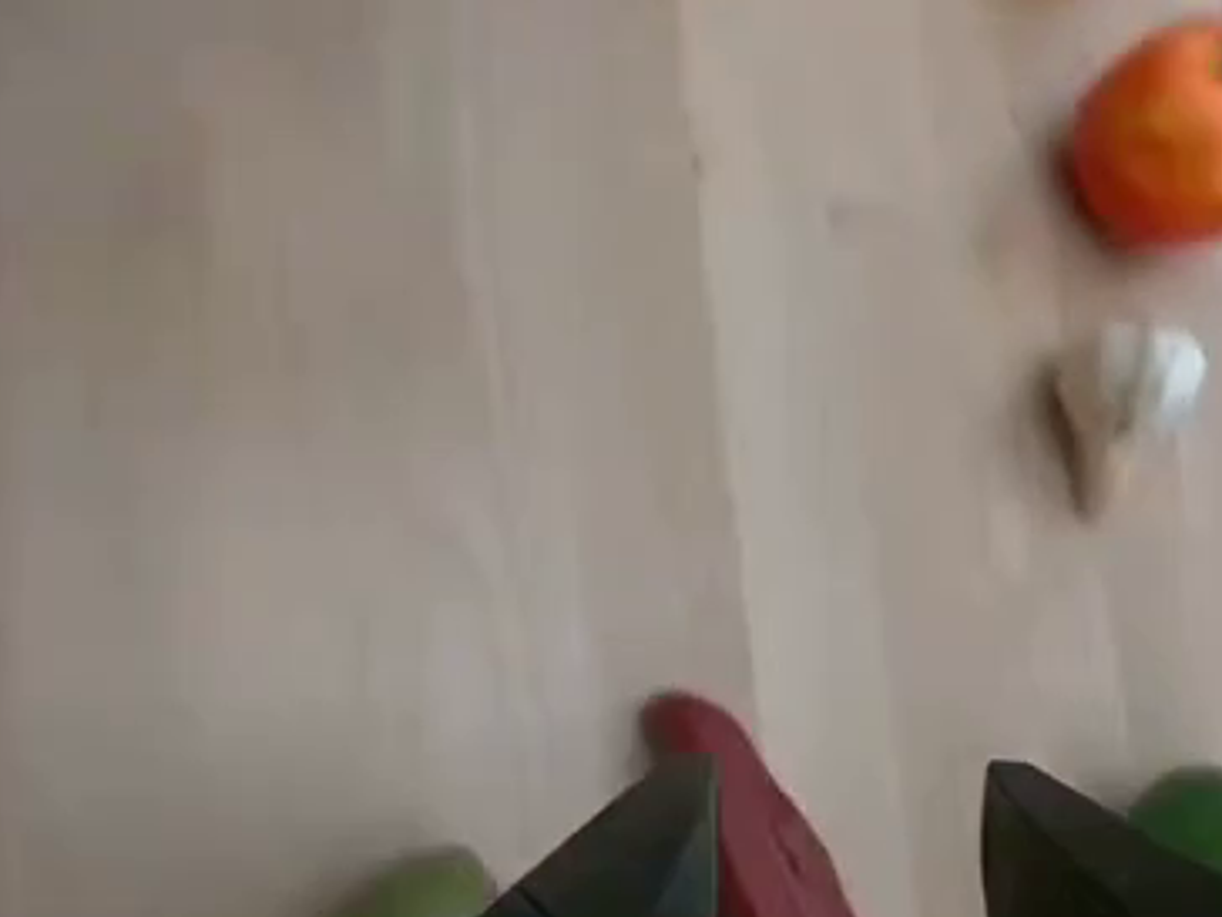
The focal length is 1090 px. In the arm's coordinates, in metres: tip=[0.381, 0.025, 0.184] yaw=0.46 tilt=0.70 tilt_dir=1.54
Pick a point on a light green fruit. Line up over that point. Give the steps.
Light green fruit: at (434, 888)
Spot straight below the gripper: (526, 849)
Offset right in the picture: about -0.026 m
Offset up in the picture: about -0.010 m
Picture right, in the arm's axes = (cos(yaw), sin(yaw)) = (cos(0.46), sin(0.46)) = (0.896, 0.444)
Picture up, in the arm's axes = (-sin(yaw), cos(yaw)) = (-0.444, 0.896)
Move = offset right * picture right + offset up * picture up = -0.026 * (0.896, 0.444) + (-0.010) * (-0.444, 0.896) = (-0.019, -0.021) m
New position = tip + move = (0.381, 0.025) + (-0.019, -0.021) = (0.362, 0.004) m
Length of the move = sqrt((-0.019)^2 + (-0.021)^2) = 0.028 m
Already lined up (within 0.02 m)? 0.028 >= 0.02, so no
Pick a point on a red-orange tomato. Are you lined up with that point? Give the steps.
Red-orange tomato: at (1190, 139)
Spot straight below the gripper: (526, 849)
Offset right in the picture: about 0.202 m
Offset up in the picture: about 0.239 m
Picture right, in the arm's axes = (cos(yaw), sin(yaw)) = (cos(0.46), sin(0.46)) = (0.896, 0.444)
Picture up, in the arm's axes = (-sin(yaw), cos(yaw)) = (-0.444, 0.896)
Move = offset right * picture right + offset up * picture up = 0.202 * (0.896, 0.444) + 0.239 * (-0.444, 0.896) = (0.075, 0.304) m
New position = tip + move = (0.381, 0.025) + (0.075, 0.304) = (0.456, 0.329) m
Length of the move = sqrt(0.075^2 + 0.304^2) = 0.313 m
Lined up (within 0.02 m)? 0.313 >= 0.02, so no
